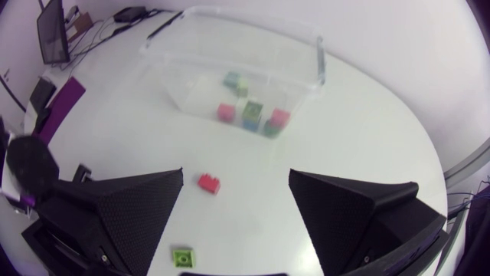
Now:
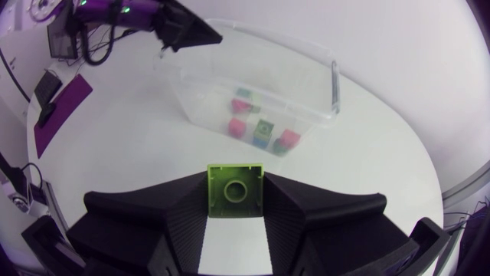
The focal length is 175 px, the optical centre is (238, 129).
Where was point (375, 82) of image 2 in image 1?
[367, 63]
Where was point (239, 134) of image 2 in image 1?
[229, 119]
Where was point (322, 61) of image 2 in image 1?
[307, 41]
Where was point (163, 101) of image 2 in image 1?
[154, 94]
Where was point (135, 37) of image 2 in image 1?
[125, 35]
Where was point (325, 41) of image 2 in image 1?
[313, 26]
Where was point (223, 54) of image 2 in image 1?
[207, 40]
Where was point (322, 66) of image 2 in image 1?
[308, 46]
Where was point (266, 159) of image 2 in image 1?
[258, 143]
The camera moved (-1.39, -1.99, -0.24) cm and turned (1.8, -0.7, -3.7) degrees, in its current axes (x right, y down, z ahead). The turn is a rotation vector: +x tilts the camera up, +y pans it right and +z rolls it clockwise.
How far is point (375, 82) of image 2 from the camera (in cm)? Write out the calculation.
Same point in image 1: (367, 63)
Lens distortion: too large to triangulate
Depth ≈ 45.5 cm
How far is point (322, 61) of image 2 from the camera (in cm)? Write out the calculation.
Same point in image 1: (307, 41)
Lens distortion: too large to triangulate
Depth ≈ 29.2 cm
